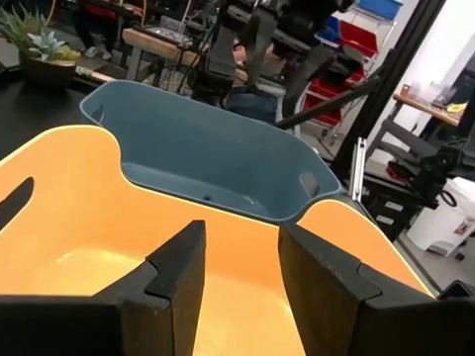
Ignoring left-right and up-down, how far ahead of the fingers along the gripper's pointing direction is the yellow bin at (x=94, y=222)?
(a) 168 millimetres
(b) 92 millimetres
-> (a) 168 millimetres
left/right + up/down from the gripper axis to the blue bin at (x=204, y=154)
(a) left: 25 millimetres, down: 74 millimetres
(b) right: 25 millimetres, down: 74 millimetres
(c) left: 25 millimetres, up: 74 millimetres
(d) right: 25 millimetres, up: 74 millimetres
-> (a) left: 25 millimetres, down: 74 millimetres
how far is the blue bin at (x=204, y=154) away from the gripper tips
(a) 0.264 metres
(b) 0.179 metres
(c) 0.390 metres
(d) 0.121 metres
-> (c) 0.390 metres
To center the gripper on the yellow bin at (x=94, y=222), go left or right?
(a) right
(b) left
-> (b) left
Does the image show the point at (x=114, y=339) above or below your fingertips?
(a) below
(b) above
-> (a) below
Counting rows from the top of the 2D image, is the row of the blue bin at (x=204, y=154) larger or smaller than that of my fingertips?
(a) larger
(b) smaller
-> (b) smaller
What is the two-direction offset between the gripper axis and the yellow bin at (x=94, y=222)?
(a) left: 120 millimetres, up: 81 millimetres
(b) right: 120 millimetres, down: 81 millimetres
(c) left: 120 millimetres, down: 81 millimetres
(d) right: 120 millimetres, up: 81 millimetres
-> (c) left: 120 millimetres, down: 81 millimetres
